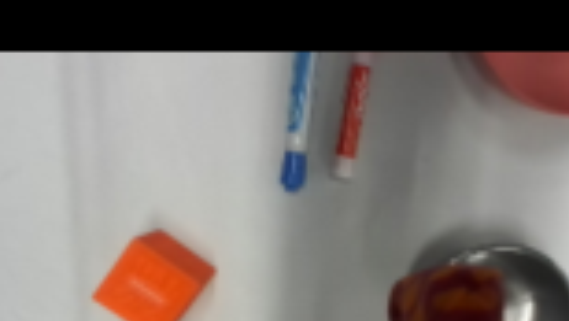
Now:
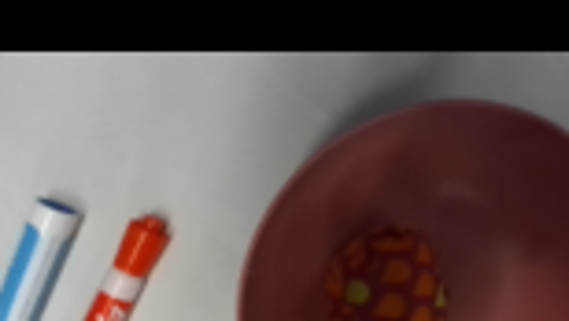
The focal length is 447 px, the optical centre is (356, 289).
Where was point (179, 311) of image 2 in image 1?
[394, 75]
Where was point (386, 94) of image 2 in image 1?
out of view
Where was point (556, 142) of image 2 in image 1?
out of view
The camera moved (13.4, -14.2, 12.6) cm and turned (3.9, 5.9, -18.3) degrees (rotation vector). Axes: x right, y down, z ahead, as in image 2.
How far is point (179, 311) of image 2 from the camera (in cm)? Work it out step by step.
Match in image 1: (394, 75)
Lens distortion: small
Without the rotation = (394, 75) rotated by (-3.9, -5.9, 18.3) degrees = (406, 127)
Shift in x = 406 − 179 = 227 px
Pixels from centre = 406 − 356 = 50 px
Depth = (focal length × move right − pixels from centre × move ahead) / shift = (447 × 13.4 − 50 × 12.6) / 227 = (5989.8 − 630) / 227 = 5359.8 / 227 = 23.6 cm
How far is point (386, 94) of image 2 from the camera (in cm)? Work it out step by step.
Match in image 1: out of view, so can't triangulate
Depth ≈ 22.3 cm
